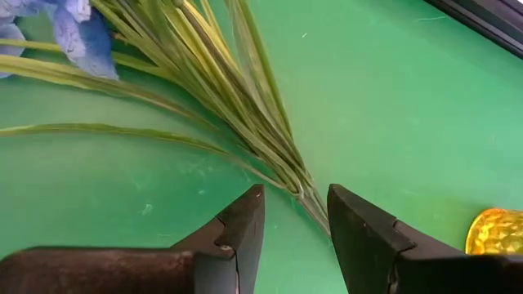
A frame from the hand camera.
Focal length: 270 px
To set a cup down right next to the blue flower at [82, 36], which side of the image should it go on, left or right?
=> left
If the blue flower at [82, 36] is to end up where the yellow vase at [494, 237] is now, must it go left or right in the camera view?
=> right
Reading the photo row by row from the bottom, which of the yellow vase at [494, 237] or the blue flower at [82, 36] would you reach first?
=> the yellow vase
